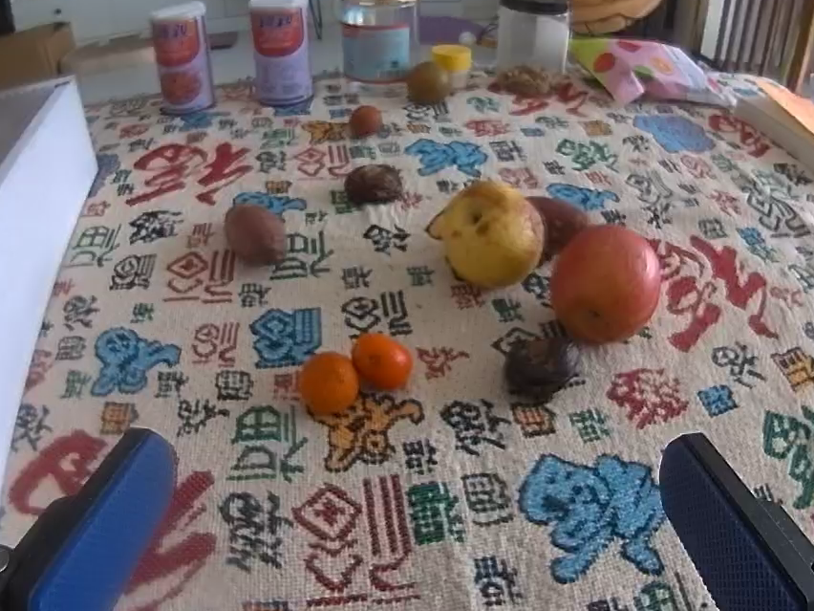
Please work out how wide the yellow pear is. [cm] It's about 6.7 centimeters across.
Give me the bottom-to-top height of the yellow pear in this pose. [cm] It's 6.0 centimeters tall.
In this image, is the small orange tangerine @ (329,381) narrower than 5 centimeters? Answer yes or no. Yes
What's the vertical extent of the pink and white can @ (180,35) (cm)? It stands 11.8 centimeters high.
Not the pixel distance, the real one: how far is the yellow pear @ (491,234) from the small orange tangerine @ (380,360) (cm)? roughly 10.5 centimeters
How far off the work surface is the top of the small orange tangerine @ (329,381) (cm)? Its top is 2.5 centimeters up.
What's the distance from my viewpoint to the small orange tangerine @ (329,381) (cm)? Estimated at 29.3 centimeters.
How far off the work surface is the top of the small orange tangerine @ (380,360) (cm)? It reaches 2.8 centimeters.
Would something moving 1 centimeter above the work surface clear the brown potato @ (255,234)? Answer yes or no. No
